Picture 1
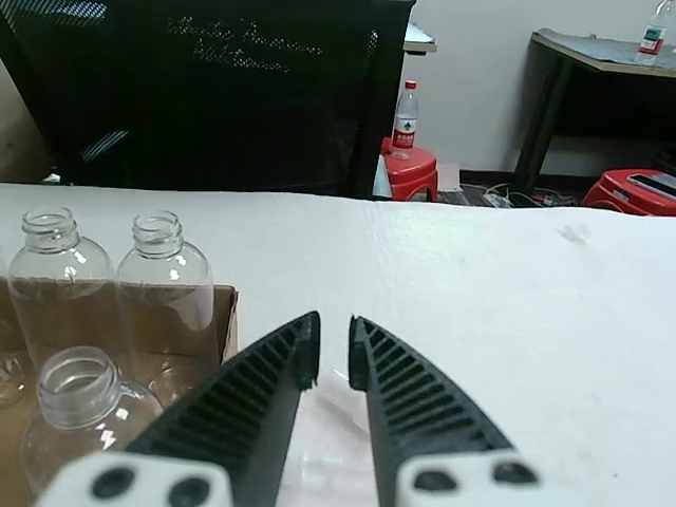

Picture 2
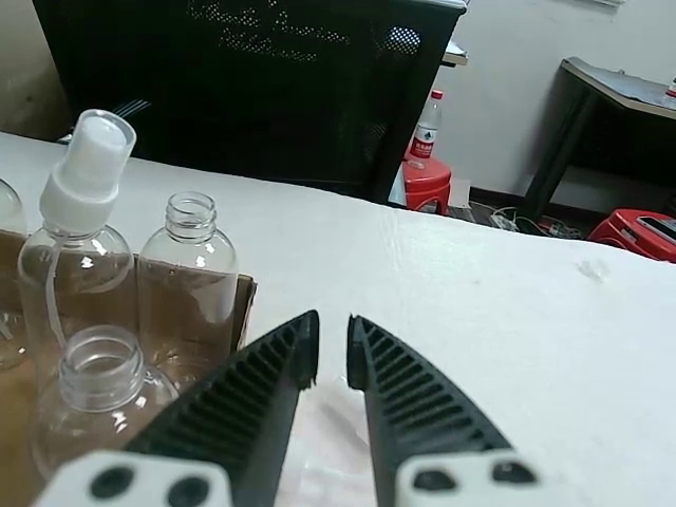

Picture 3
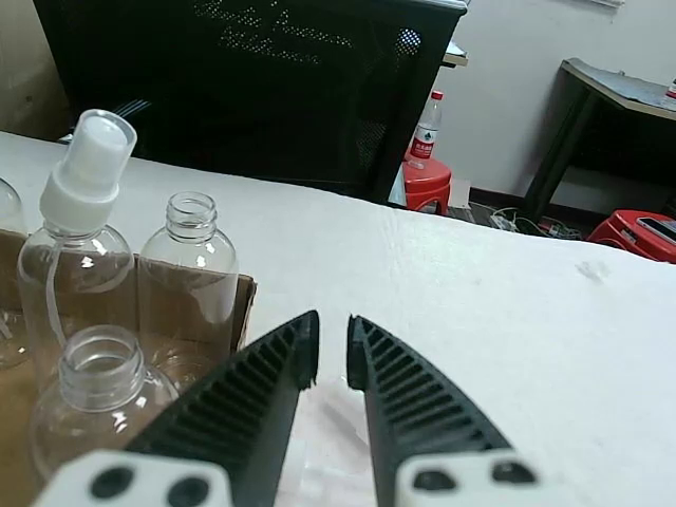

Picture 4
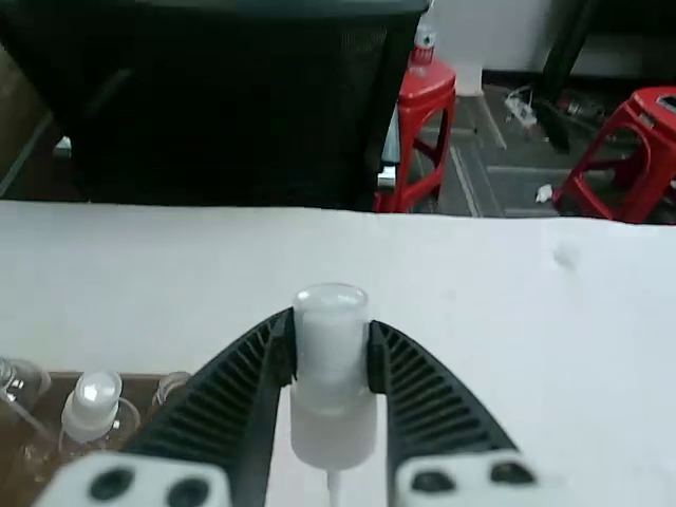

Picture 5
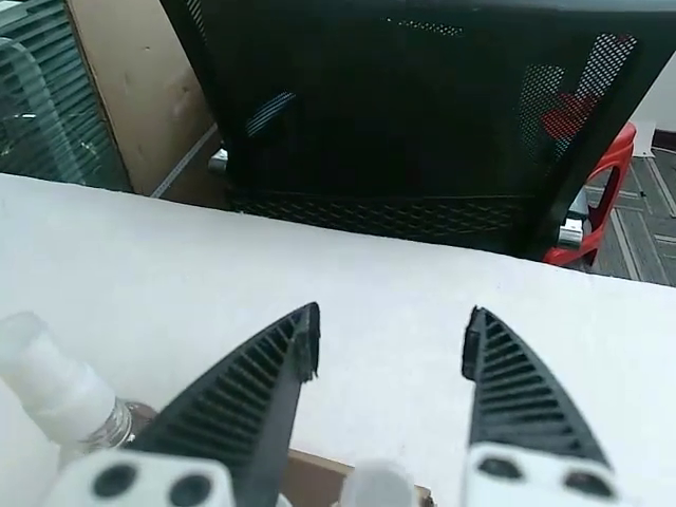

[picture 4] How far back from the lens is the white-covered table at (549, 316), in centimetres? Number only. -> 43.5
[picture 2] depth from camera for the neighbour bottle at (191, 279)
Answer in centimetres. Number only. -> 20.9
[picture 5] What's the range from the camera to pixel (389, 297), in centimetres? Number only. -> 37.6
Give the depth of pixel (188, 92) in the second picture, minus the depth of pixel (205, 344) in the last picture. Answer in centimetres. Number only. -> 27.2
